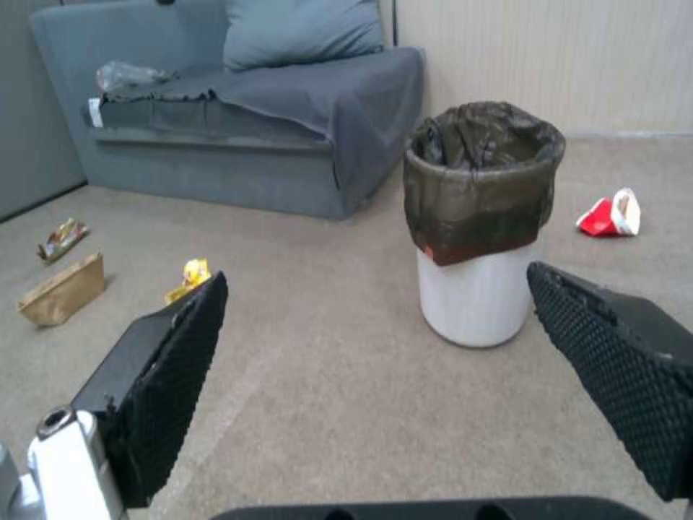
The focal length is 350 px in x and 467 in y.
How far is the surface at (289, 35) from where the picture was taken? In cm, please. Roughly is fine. The surface at (289, 35) lies at roughly 143cm from the camera.
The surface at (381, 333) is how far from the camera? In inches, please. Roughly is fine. The surface at (381, 333) has a depth from the camera of 29in.
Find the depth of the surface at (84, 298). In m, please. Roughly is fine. Measured from the camera, the surface at (84, 298) is 0.92m away.
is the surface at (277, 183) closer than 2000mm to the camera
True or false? True
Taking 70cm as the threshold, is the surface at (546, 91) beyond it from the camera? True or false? True
